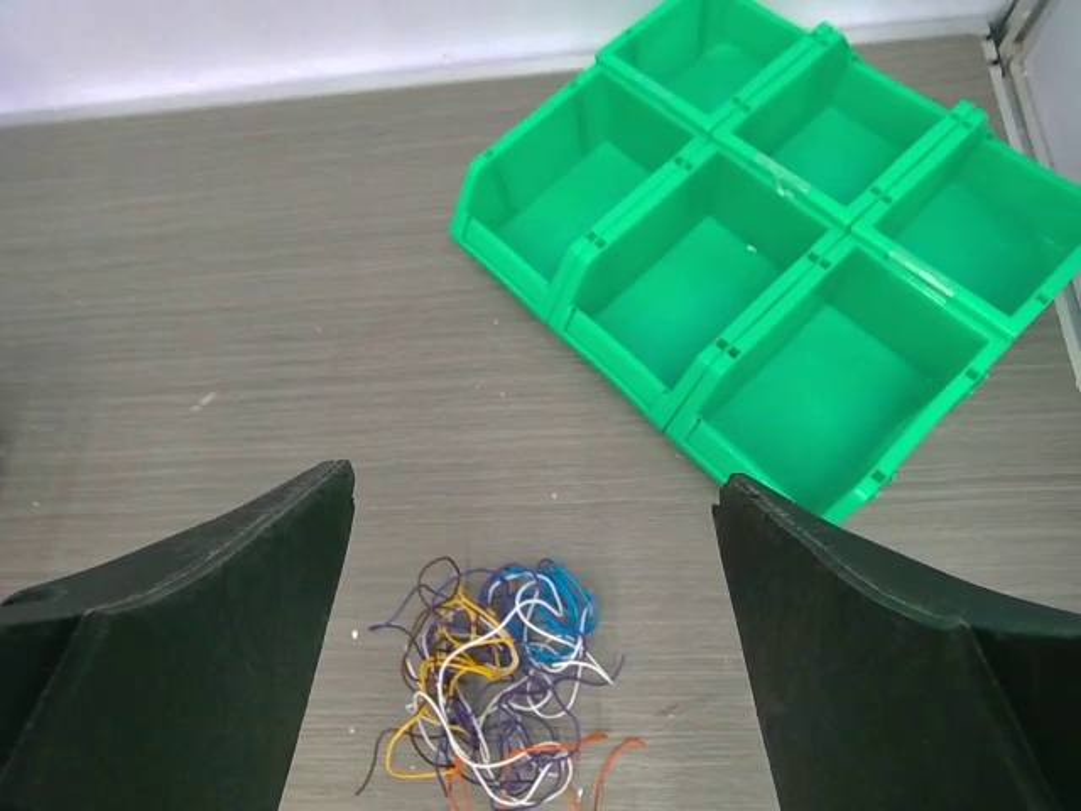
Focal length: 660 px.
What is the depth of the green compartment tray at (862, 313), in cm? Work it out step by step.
Real size ~ 36.0 cm
Edge pixels: (598, 59), (964, 395)
Size in the image = sqrt((964 - 598)**2 + (395 - 59)**2) = 497 px
Distance = focal length * real size / size in the image = 660 * 36.0 / 497 = 47.8 cm
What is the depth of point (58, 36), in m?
0.64
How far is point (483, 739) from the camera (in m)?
0.43
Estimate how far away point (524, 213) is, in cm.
57.2
